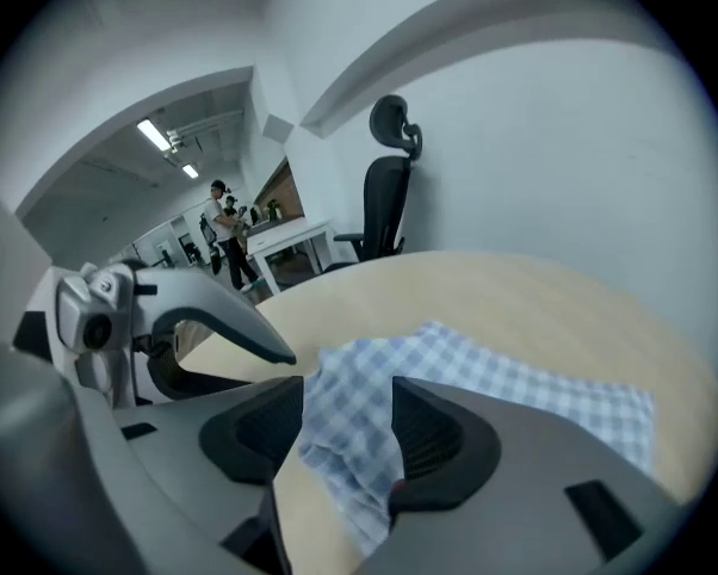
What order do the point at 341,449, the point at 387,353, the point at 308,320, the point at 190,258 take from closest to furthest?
the point at 341,449 < the point at 387,353 < the point at 308,320 < the point at 190,258

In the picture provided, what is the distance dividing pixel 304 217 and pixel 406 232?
1.18 metres

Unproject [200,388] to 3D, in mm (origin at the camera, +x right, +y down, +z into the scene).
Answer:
(-104, 68, 86)

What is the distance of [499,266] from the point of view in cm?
31.0

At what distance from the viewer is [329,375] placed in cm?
19.5

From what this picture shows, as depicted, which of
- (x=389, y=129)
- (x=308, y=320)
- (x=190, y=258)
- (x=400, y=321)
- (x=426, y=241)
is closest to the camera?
(x=400, y=321)

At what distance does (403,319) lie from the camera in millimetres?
247

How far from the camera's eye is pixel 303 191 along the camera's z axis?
1.43 metres

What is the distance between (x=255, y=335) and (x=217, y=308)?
0.097 ft

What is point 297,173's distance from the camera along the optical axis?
1352 millimetres

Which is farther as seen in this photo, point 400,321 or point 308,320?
point 308,320

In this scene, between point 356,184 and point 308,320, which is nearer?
point 308,320

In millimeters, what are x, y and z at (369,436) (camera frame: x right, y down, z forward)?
(10, 127, 129)

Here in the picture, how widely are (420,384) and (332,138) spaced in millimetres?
1446

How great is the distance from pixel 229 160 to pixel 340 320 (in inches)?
236.99

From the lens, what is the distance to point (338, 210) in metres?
1.36

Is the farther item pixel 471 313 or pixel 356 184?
pixel 356 184

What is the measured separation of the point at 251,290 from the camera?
2.41 m

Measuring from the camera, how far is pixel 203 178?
135.84 inches

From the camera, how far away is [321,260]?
1818 millimetres

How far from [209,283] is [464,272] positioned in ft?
1.21

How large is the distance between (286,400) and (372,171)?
47.9cm

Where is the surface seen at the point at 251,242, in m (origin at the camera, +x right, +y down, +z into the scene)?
(-0.808, -0.340, 1.212)
